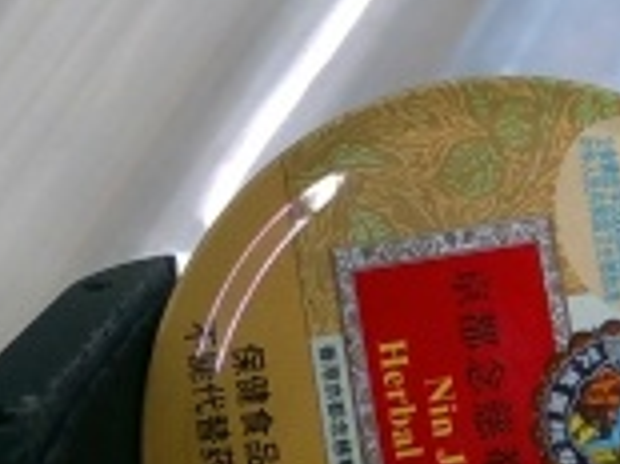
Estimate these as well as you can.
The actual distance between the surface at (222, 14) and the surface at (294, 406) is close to 20.8cm.
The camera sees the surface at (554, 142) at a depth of 7.8cm.
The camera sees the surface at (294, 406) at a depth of 7.8cm.
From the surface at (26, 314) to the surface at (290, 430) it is 19.2cm.
